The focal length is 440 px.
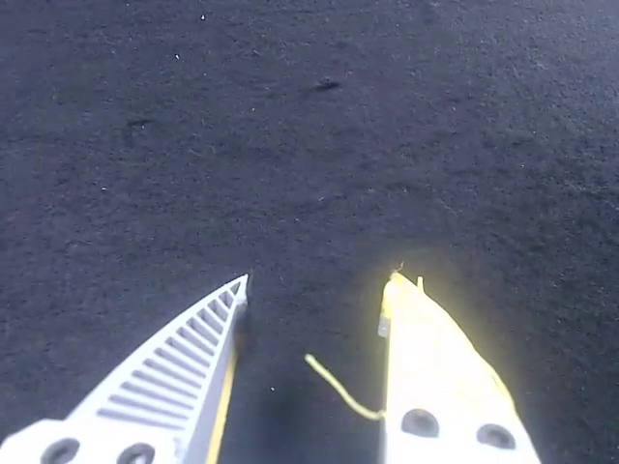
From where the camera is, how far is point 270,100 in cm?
22.9

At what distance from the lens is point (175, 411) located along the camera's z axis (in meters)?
0.085

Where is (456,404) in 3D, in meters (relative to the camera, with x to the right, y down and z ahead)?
(0.030, 0.033, 0.083)

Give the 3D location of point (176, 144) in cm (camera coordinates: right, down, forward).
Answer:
(-5.7, -3.9, 20.8)

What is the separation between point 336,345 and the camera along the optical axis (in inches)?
7.12

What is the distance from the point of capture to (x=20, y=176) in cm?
18.9

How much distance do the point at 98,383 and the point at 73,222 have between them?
66mm

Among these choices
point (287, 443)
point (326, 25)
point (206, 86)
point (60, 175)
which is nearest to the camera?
point (287, 443)

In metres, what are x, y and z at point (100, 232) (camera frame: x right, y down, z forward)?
(-0.082, 0.002, 0.184)

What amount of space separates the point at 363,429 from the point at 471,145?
0.514 feet

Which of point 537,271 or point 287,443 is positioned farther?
point 537,271

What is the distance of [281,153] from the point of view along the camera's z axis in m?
0.216

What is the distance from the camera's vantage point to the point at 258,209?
0.660 feet

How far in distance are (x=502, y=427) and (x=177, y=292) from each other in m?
0.132

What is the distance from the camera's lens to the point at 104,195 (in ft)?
0.628

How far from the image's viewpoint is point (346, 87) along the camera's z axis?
0.793 feet

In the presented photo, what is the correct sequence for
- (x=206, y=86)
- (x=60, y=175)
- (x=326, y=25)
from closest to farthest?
(x=60, y=175), (x=206, y=86), (x=326, y=25)

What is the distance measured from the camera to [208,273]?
0.185 metres

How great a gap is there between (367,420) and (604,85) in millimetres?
260

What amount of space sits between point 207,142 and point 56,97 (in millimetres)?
73

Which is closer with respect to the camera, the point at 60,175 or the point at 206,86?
the point at 60,175

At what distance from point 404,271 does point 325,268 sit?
0.037 metres
